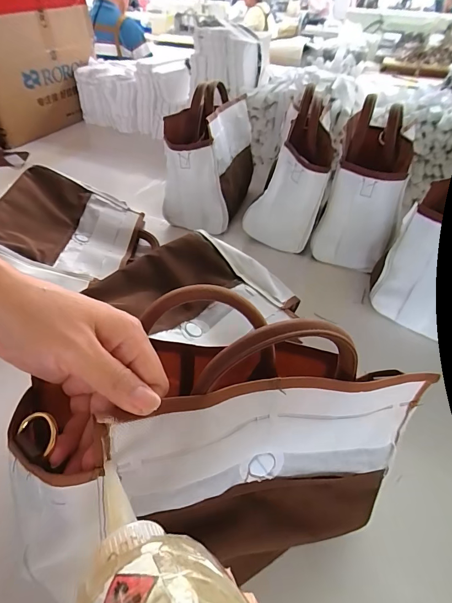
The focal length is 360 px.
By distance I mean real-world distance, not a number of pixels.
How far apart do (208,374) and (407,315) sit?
40.2 cm

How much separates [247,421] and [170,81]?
0.98 m

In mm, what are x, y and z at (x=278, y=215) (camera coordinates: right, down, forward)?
(90, -149, 614)

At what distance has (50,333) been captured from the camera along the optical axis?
0.19 m

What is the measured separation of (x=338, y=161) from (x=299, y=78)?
385 mm

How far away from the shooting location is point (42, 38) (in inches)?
35.60

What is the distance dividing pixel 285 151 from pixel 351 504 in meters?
0.48

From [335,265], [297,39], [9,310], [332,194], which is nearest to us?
[9,310]

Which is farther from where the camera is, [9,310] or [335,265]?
[335,265]

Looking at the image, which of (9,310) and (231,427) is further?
(231,427)

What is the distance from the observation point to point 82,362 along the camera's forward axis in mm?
193

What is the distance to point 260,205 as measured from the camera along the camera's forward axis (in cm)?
61.6

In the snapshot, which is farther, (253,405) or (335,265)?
(335,265)

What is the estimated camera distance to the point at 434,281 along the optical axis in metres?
0.47

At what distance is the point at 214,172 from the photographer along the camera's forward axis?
0.59 m

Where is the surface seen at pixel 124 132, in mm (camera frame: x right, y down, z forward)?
(-307, -513, 1083)

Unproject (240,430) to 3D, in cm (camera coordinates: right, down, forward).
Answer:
(1.0, 8.6, 23.9)

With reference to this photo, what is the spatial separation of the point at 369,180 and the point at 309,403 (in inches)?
15.36

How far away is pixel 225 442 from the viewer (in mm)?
234

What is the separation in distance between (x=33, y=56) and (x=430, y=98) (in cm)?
94.9

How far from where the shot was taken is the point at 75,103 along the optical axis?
41.62 inches

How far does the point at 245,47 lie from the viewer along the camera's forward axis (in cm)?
83.2

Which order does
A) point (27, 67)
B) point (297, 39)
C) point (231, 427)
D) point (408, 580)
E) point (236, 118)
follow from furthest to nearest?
1. point (297, 39)
2. point (27, 67)
3. point (236, 118)
4. point (408, 580)
5. point (231, 427)
